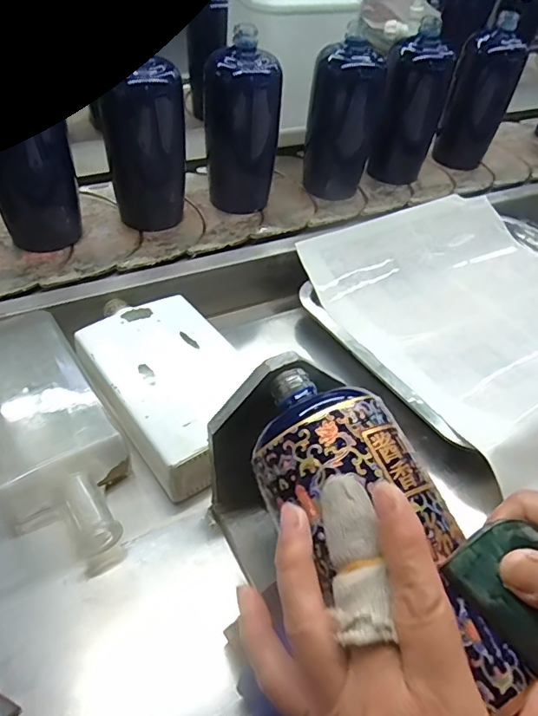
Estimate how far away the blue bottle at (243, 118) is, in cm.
58.3
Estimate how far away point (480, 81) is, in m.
0.69
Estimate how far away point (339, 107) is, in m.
0.60
